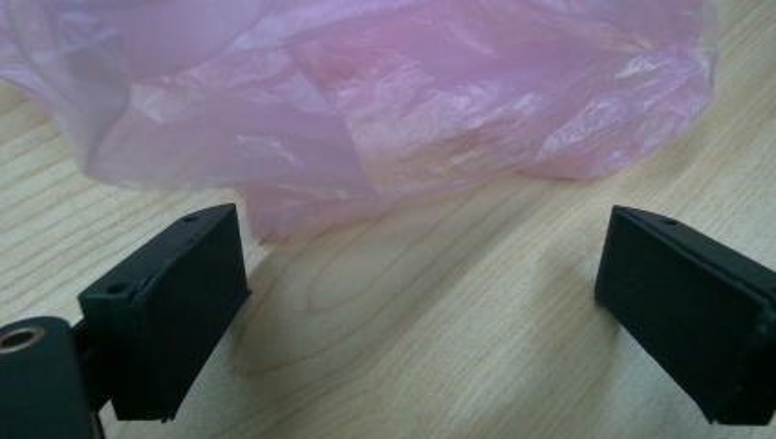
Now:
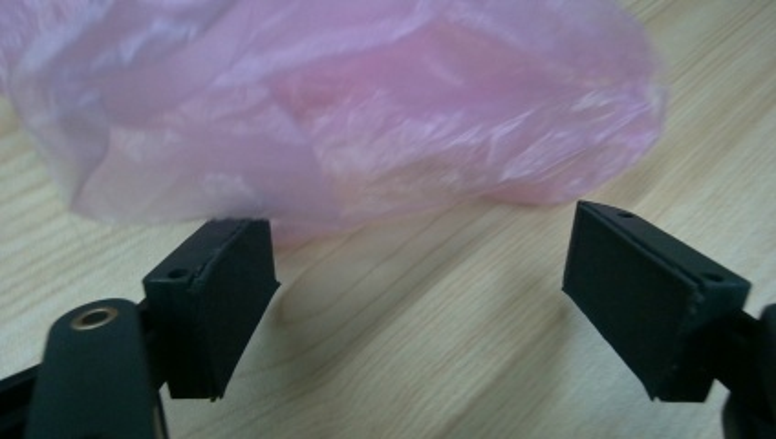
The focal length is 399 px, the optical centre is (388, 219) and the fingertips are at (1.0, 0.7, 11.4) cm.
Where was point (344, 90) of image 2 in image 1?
[369, 62]
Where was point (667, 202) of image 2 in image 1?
[711, 173]
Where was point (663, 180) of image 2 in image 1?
[706, 149]
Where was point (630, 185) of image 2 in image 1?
[672, 156]
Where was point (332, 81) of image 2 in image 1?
[354, 52]
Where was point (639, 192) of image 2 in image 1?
[682, 164]
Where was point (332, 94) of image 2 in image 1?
[355, 66]
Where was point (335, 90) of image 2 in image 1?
[359, 62]
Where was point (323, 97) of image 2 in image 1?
[345, 69]
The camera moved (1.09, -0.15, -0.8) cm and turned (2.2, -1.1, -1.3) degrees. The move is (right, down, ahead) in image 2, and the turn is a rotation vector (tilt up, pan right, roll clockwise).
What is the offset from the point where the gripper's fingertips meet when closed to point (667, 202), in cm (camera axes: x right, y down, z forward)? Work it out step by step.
Match in image 1: (711, 173)
Lens distortion: small
With the camera's turn undone = (711, 173) rotated by (-2.2, 1.1, 1.3) degrees = (724, 195)
Shift in x = 724 - 667 = 57 px
Pixels from centre = 724 - 388 = 336 px
Depth = (focal length * move right - pixels from centre * move ahead) / shift = (399 * 1.09 - 336 * (-0.8)) / 57 = (434.91 - (-268.8)) / 57 = 703.71 / 57 = 12.3 cm
Right of the camera = (x - centre x) * depth / focal length = (667 - 388) * 12.3 / 399 = 8.6 cm
Down from the camera = (y - centre y) * depth / focal length = (202 - 219) * 12.3 / 399 = -0.5 cm
Offset = (right, down, depth) - fingertips = (8.6, -0.5, 12.3) - (1.0, 0.7, 11.4) = (7.6, -1.2, 0.9) cm
Between the fingers? no
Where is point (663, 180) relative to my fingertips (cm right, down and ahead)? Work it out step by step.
Match in image 1: (706, 149)
Lens distortion: small
With the camera's turn undone = (706, 149) rotated by (-2.2, 1.1, 1.3) degrees = (718, 171)
Shift in x = 718 - 663 = 55 px
Pixels from centre = 718 - 388 = 330 px
Depth = (focal length * move right - pixels from centre * move ahead) / shift = (399 * 1.09 - 330 * (-0.8)) / 55 = (434.91 - (-264)) / 55 = 698.91 / 55 = 12.7 cm
Right of the camera ≈ 8.9 cm
Down from the camera ≈ -1.3 cm
Offset = (right, down, depth) - fingertips = (8.9, -1.3, 12.7) - (1.0, 0.7, 11.4) = (7.9, -2.0, 1.3) cm
Between the fingers? no
